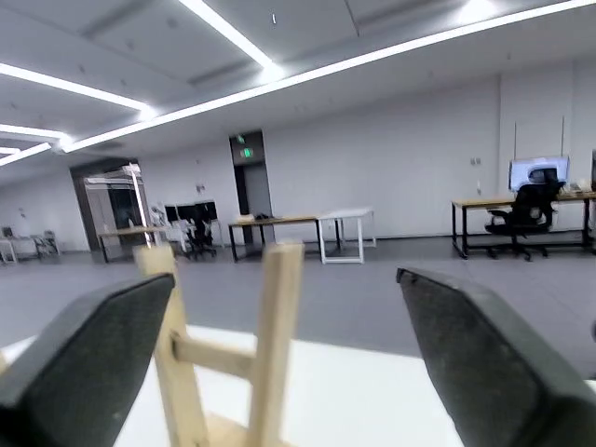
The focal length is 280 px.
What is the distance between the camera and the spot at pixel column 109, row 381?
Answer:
About 66 millimetres
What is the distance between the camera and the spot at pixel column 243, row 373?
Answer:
About 197 millimetres
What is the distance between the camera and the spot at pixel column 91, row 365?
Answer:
About 60 millimetres
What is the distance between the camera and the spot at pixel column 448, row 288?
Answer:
About 71 millimetres
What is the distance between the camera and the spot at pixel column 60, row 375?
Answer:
About 52 millimetres
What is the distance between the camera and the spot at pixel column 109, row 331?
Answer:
About 66 millimetres
